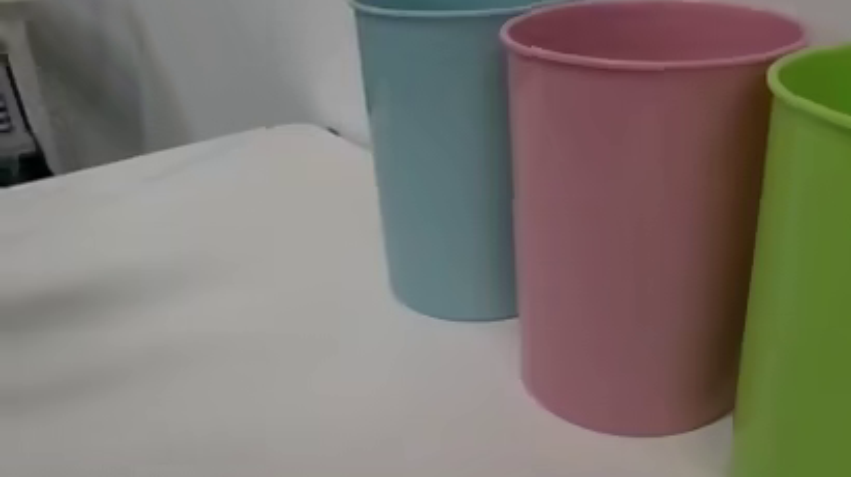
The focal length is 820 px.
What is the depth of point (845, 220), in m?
0.31
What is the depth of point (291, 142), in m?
1.00
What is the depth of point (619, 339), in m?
0.46
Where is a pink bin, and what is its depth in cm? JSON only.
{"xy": [638, 162], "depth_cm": 39.8}
